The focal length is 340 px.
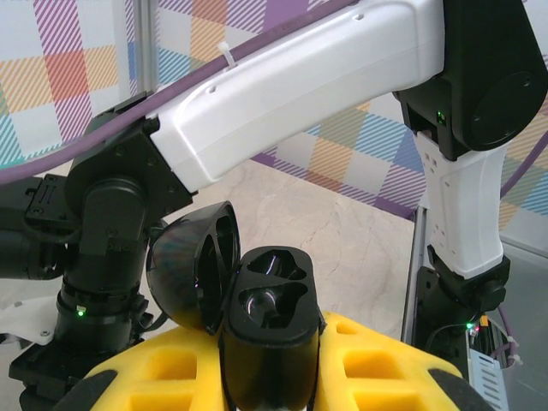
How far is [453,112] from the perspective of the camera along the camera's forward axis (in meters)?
0.222

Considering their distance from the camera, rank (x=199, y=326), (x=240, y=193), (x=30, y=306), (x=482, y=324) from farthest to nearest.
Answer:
(x=240, y=193) → (x=482, y=324) → (x=30, y=306) → (x=199, y=326)

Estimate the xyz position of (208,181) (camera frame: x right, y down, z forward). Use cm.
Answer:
(-3.8, -1.6, 21.2)

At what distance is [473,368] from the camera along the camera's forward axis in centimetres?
43.8

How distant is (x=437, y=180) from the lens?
306 millimetres

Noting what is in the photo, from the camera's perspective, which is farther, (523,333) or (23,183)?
(523,333)

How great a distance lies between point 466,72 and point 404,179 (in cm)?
57.1

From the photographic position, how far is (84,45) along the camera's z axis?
2.255 ft

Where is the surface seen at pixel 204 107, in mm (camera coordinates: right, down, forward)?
(-37, -56, 190)

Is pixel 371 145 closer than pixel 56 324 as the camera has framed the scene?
No

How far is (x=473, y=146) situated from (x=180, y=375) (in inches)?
9.59

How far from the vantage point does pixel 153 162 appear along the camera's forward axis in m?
0.194

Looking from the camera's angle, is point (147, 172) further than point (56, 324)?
No

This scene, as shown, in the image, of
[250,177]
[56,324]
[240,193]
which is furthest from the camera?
[250,177]

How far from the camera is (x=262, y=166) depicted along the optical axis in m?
0.767

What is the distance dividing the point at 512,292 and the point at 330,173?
1.387ft

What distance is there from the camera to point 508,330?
485 mm

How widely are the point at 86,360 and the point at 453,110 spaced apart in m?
0.319

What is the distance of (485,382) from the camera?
42.4 cm

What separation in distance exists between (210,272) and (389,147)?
27.93 inches

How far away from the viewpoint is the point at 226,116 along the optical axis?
0.644ft

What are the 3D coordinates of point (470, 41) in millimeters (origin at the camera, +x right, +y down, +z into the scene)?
(113, -93, 187)

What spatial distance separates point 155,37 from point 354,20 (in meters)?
0.772
